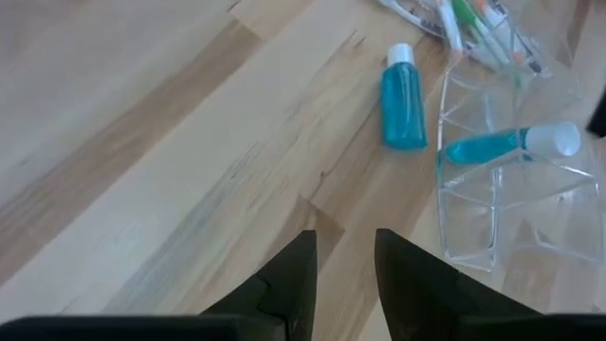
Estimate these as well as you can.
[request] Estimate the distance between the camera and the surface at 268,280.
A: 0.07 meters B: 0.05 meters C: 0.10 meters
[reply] A
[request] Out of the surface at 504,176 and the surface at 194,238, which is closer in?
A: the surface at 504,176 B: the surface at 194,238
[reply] B
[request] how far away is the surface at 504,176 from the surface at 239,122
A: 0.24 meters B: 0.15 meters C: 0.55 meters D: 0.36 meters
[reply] A
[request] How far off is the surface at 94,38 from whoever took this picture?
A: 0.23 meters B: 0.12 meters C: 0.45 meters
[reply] A
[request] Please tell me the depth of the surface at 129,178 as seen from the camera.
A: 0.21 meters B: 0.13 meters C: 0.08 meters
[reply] A
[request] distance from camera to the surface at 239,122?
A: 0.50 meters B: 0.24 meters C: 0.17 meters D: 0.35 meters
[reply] B
